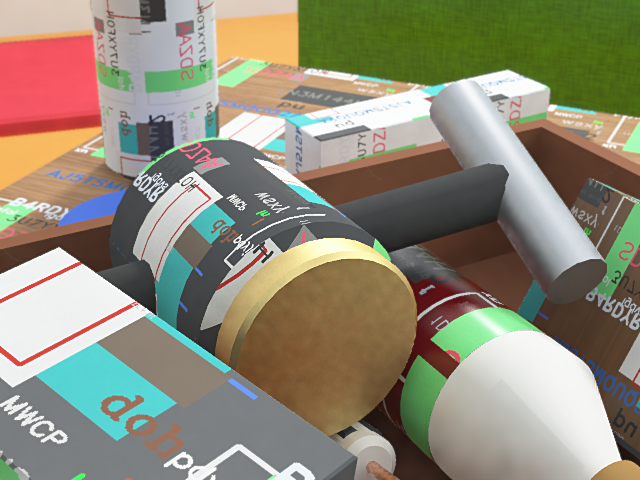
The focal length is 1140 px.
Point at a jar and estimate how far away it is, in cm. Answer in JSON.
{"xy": [269, 279], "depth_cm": 38.6}
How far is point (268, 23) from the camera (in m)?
3.84
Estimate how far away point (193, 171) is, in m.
0.45
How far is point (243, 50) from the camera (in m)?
3.57
